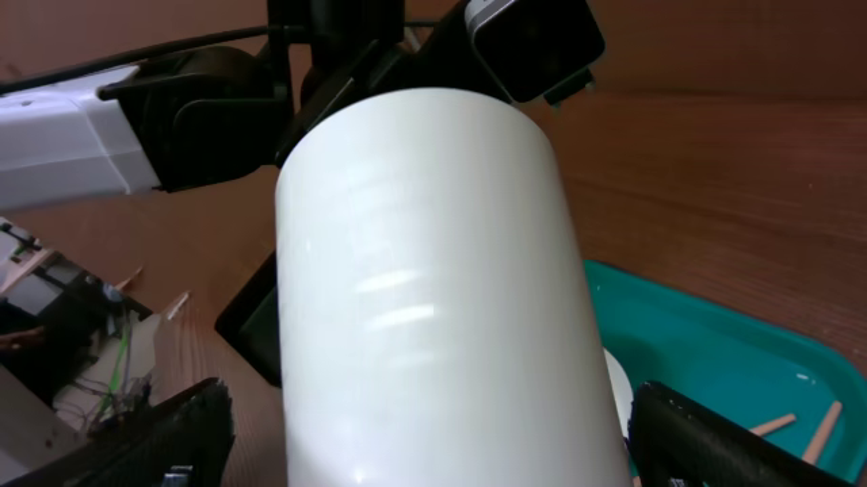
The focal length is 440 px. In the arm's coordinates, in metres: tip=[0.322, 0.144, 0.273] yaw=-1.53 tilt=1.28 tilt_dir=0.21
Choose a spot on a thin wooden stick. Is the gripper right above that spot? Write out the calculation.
Thin wooden stick: pixel (827, 426)
Where the gripper would land: (428, 402)
Gap right in the image ≈ 0.130 m
Gap up in the image ≈ 0.073 m (as if seen from straight overhead; perspective puts the point's pixel below the landing spot)
Image right, in the arm's axes = (cos(yaw), sin(yaw)) = (cos(-1.53), sin(-1.53)) = (0.041, -0.999)
Image up, in the arm's axes = (-sin(yaw), cos(yaw)) = (0.999, 0.041)
Move = gap right * image right + gap up * image up = 0.130 * (0.041, -0.999) + 0.073 * (0.999, 0.041) = (0.078, -0.127) m
Target = tip + move = (0.322, 0.144) + (0.078, -0.127) = (0.400, 0.017) m
Distance to move = sqrt(0.078^2 + (-0.127)^2) = 0.149 m
Lined up (within 0.02 m)? 0.149 >= 0.02, so no
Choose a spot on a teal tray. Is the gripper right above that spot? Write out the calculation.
Teal tray: pixel (738, 364)
Where the gripper would land: (428, 402)
Gap right in the image ≈ 0.105 m
Gap up in the image ≈ 0.125 m
Image right, in the arm's axes = (cos(yaw), sin(yaw)) = (cos(-1.53), sin(-1.53)) = (0.041, -0.999)
Image up, in the arm's axes = (-sin(yaw), cos(yaw)) = (0.999, 0.041)
Move = gap right * image right + gap up * image up = 0.105 * (0.041, -0.999) + 0.125 * (0.999, 0.041) = (0.129, -0.100) m
Target = tip + move = (0.322, 0.144) + (0.129, -0.100) = (0.451, 0.044) m
Distance to move = sqrt(0.129^2 + (-0.100)^2) = 0.163 m
Lined up (within 0.02 m)? 0.163 >= 0.02, so no
